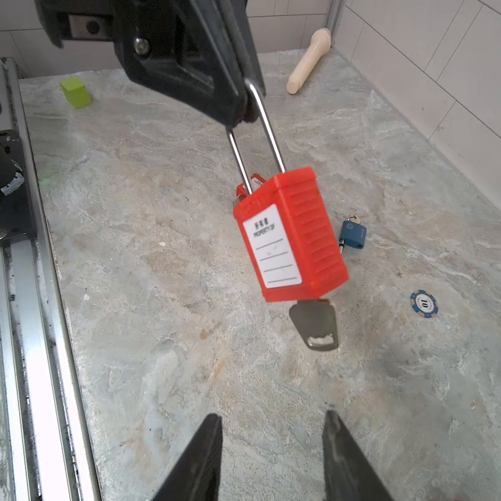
Q1. Moving the chip at pixel (424, 304) only sideways to close the gap with the red padlock at pixel (295, 234), does it go left or right?
A1. left

Q2. A time-of-flight sensor at the camera times light round trips. Which gives the shorter round trip: the blue padlock at pixel (353, 234) or the red padlock at pixel (295, 234)?
A2. the red padlock

Q3. Of the red padlock at pixel (295, 234) or the chip at pixel (424, 304), which one would someone be wrong to call the one on the right in this photo?
A3. the red padlock

Q4. Which of the red padlock at pixel (295, 234) or the blue padlock at pixel (353, 234) would a ball rolled straight from the camera at constant speed take longer to hit, if aimed at each in turn?
A4. the blue padlock

